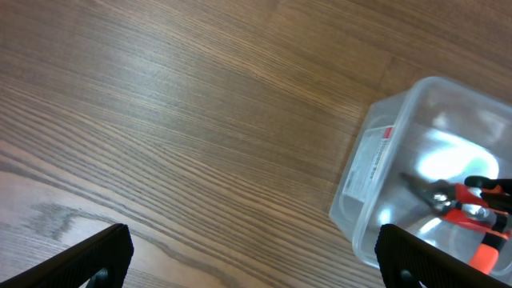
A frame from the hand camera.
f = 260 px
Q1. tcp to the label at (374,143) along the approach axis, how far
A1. About 16.7 cm along the axis.

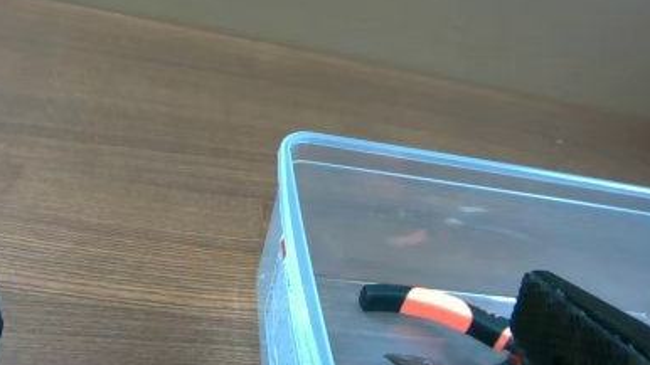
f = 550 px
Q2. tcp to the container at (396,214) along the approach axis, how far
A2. About 19.1 cm along the axis.

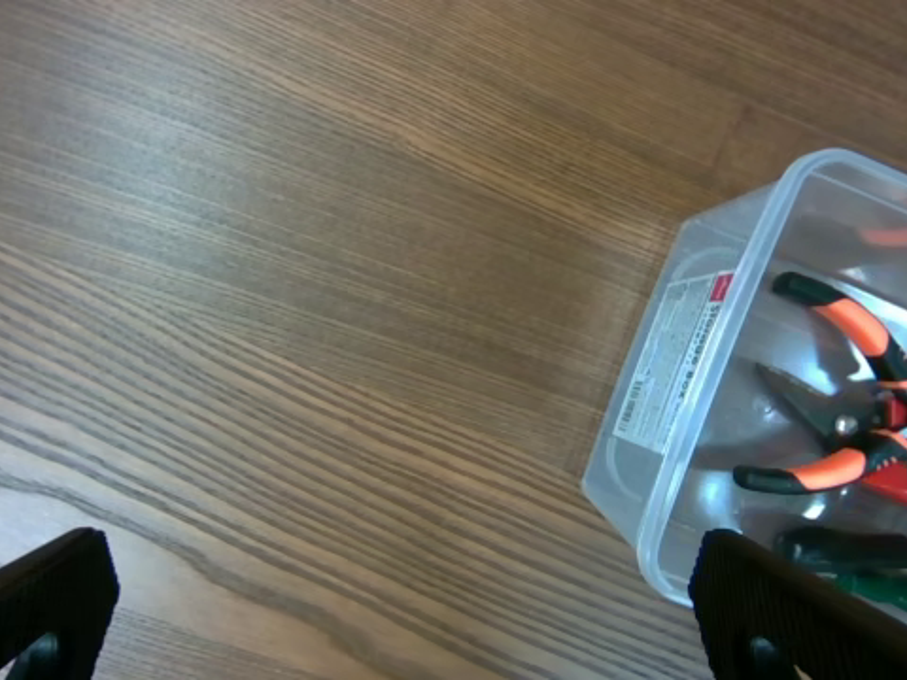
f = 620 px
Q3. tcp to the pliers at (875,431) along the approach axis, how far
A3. About 19.8 cm along the axis.

